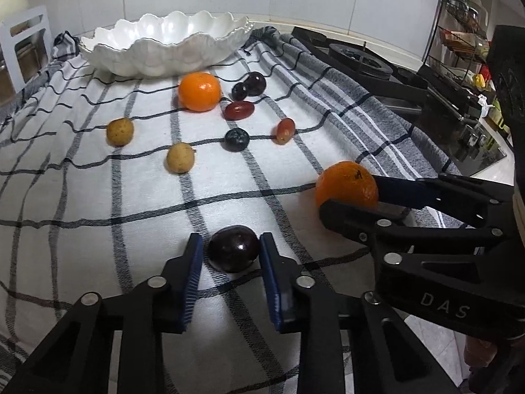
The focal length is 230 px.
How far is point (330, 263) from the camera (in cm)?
12.7
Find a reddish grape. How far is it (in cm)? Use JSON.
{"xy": [285, 129], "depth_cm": 19.6}
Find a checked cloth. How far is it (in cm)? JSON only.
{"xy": [91, 237], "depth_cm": 12.8}
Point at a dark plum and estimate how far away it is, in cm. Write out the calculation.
Location: (233, 253)
Opposite edges: (208, 257), (259, 241)
Apparent size = √((259 − 208)² + (257 − 241)²) = 53 px
Real size ≈ 2.8 cm
Distance = focal length × real size ÷ apparent size = 230 × 2.8 ÷ 53 = 12.2 cm
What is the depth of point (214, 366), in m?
0.086
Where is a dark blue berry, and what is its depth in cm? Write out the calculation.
Location: (236, 139)
Opposite edges: (224, 135), (247, 145)
Apparent size = √((247 − 224)² + (145 − 135)²) = 25 px
Real size ≈ 2.1 cm
Distance = focal length × real size ÷ apparent size = 230 × 2.1 ÷ 25 = 19.3 cm
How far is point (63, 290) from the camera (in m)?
0.100
